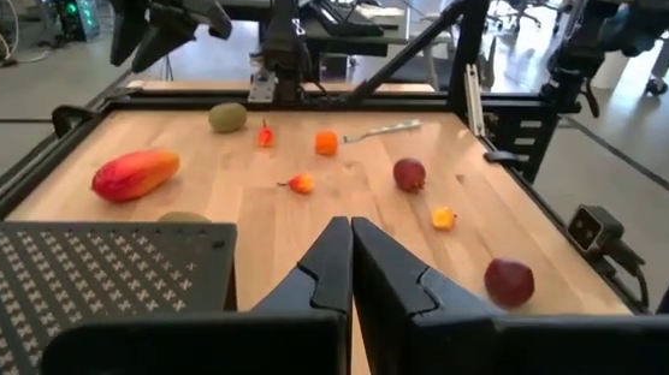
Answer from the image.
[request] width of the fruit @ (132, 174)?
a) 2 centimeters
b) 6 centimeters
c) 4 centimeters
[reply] b)
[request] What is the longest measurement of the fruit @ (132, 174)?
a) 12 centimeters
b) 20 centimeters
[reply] a)
